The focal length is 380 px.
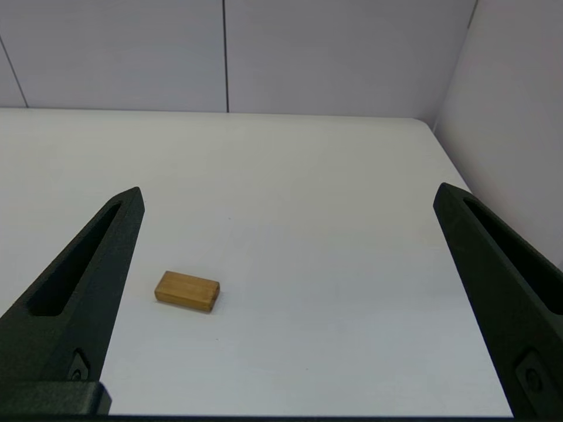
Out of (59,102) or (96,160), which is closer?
(96,160)

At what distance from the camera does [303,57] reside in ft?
1.95

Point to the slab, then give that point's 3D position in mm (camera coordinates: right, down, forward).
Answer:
[187, 291], at (-85, 72, 335)

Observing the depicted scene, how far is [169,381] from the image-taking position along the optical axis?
287 mm

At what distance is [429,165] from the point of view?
540 millimetres

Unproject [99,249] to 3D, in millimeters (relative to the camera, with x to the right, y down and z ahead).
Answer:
(-44, 9, 88)

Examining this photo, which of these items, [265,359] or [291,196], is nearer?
[265,359]

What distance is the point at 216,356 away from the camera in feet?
1.00

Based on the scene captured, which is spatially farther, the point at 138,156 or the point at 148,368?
the point at 138,156

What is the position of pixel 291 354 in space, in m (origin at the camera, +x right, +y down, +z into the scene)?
(0.007, 0.117, 0.311)

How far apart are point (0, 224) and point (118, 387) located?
0.27m

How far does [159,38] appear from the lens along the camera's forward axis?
22.58 inches

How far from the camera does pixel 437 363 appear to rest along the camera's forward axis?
1.021 feet

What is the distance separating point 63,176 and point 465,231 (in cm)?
52.2

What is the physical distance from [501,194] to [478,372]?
0.846 feet

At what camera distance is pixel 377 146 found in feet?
1.89

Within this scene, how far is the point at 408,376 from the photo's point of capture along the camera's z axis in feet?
0.99

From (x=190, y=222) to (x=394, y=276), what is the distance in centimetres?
22.7
